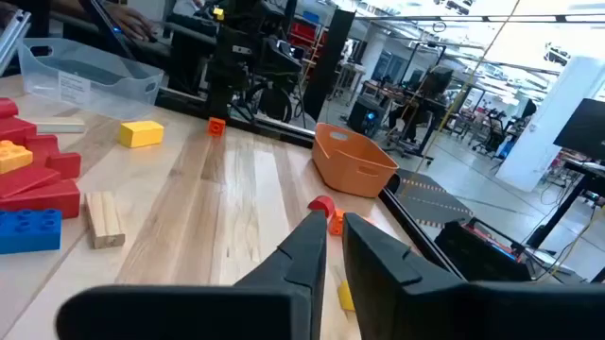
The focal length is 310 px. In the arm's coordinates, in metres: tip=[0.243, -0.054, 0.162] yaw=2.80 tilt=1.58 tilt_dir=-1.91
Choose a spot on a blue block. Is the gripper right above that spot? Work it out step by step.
Blue block: at (30, 228)
Spot straight below the gripper: below the image
Gap right in the image: about -0.200 m
Gap up in the image: about 0.125 m
Image right, in the arm's axes = (cos(yaw), sin(yaw)) = (cos(2.80), sin(2.80)) = (-0.942, 0.335)
Image up, in the arm's axes = (-sin(yaw), cos(yaw)) = (-0.335, -0.942)
Move = gap right * image right + gap up * image up = -0.200 * (-0.942, 0.335) + 0.125 * (-0.335, -0.942) = (0.147, -0.185) m
Target = tip + move = (0.243, -0.054) + (0.147, -0.185) = (0.390, -0.239) m
Distance to move = sqrt(0.147^2 + (-0.185)^2) = 0.236 m
Lined up (within 0.02 m)? 0.236 >= 0.02, so no
